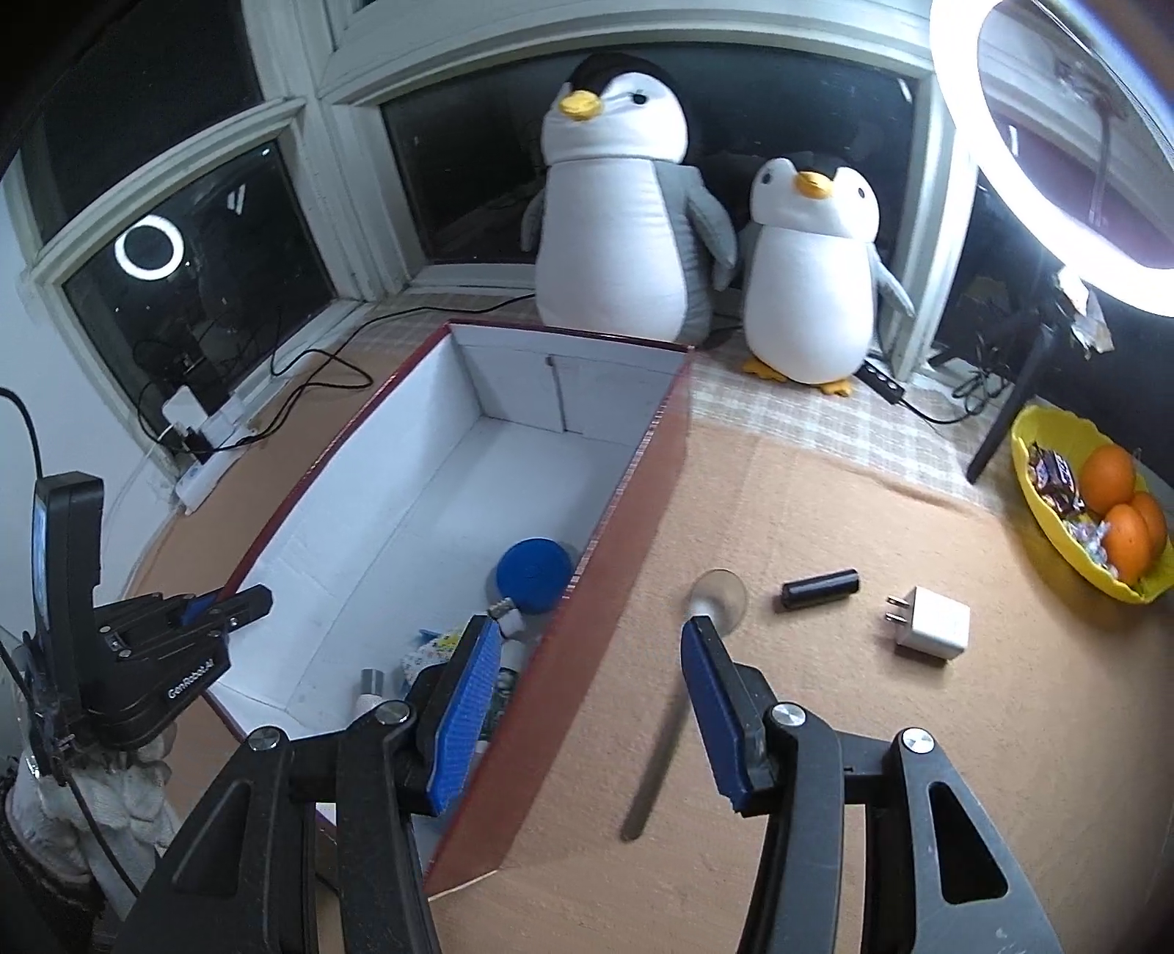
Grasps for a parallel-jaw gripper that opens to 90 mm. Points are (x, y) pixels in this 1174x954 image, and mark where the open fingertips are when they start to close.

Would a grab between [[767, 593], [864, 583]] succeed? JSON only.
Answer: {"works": true}

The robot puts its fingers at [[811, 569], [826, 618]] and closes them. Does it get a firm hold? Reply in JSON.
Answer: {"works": true}

